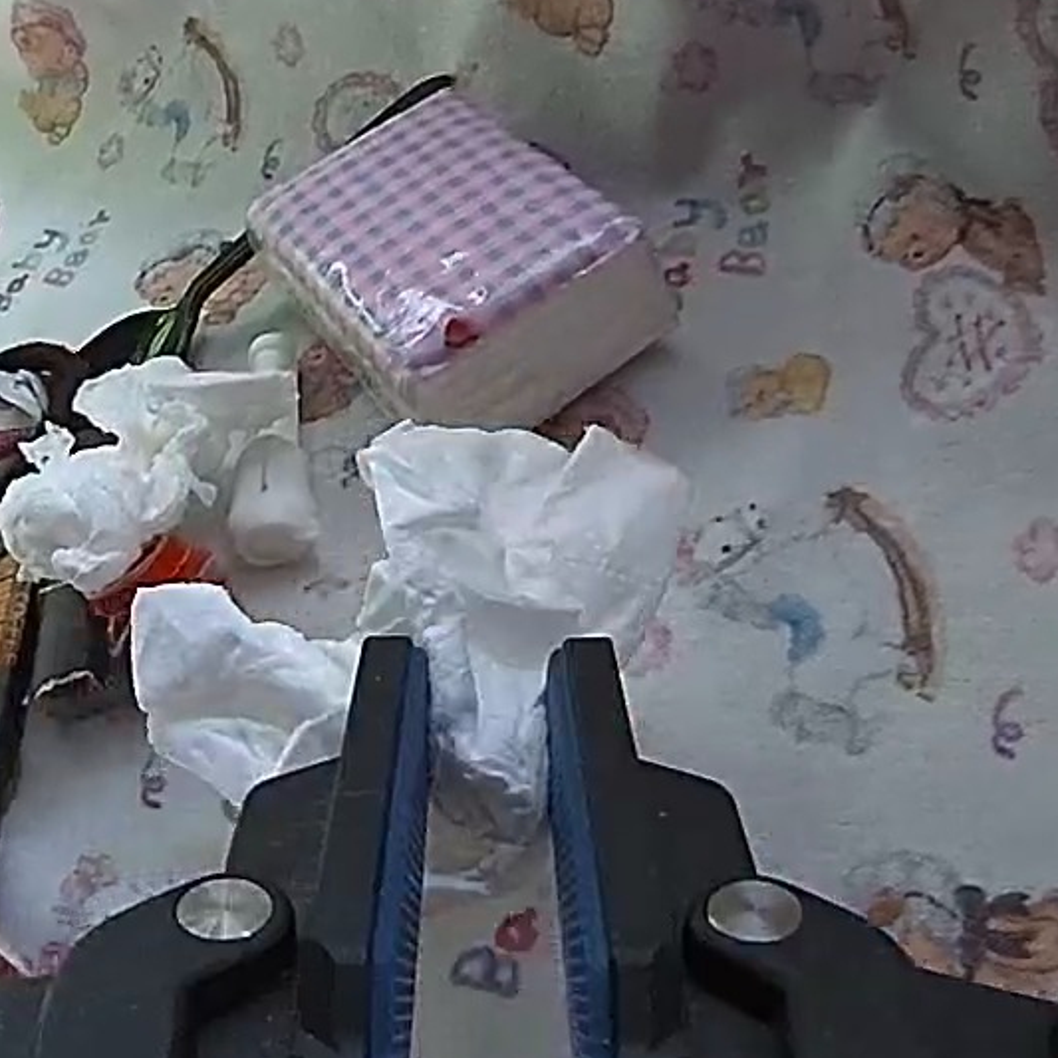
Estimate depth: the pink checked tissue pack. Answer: 21.3cm.
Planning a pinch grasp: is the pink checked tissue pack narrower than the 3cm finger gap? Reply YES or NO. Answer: NO.
